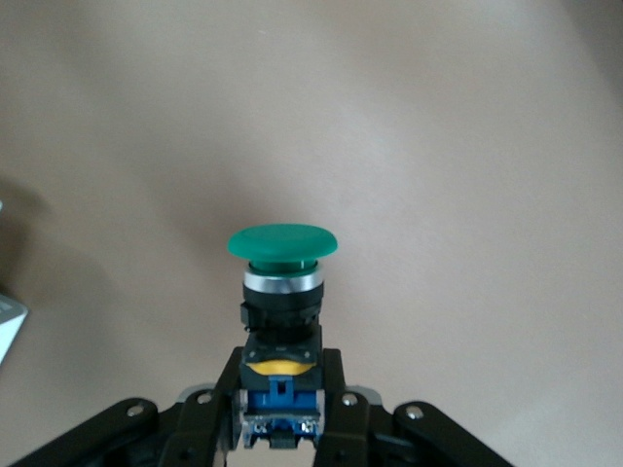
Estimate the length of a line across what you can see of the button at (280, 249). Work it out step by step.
Physical size ≈ 3.5 cm
Opposite edges: (228, 249), (335, 249)
Size in pixels = 335 − 228 = 107 px
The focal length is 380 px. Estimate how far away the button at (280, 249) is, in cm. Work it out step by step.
Distance from the camera = focal length × physical size ÷ size in pixels = 380 × 3.5 ÷ 107 = 12.4 cm
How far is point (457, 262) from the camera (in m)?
0.355
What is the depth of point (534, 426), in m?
0.378
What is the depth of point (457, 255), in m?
0.354
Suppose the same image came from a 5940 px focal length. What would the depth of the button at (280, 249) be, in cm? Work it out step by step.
Distance from the camera = focal length × physical size ÷ size in pixels = 5940 × 3.5 ÷ 107 = 194.3 cm
